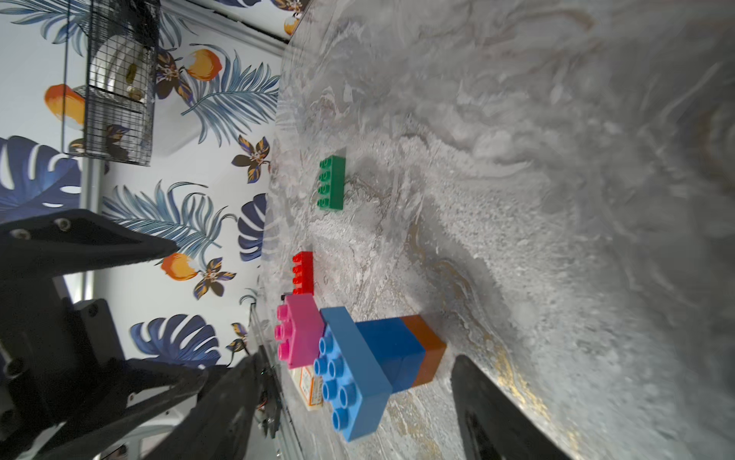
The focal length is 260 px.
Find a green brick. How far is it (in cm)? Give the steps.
Pixel: (330, 190)
Edge pixels: (329, 209), (332, 155)
Size in pixels = sqrt((332 - 329)^2 + (209 - 155)^2) = 54 px
True size: about 6.4 cm
Distance from the camera = focal length * true size / size in pixels = 260 * 6.4 / 54 = 30.8 cm
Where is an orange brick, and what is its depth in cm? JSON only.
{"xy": [432, 344], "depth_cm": 17.3}
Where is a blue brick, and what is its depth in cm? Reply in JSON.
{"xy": [356, 388], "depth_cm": 12.9}
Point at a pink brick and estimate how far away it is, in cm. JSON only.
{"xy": [299, 331], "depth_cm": 15.5}
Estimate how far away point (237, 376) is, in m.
0.08
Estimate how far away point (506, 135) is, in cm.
15.1
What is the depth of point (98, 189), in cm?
59.3
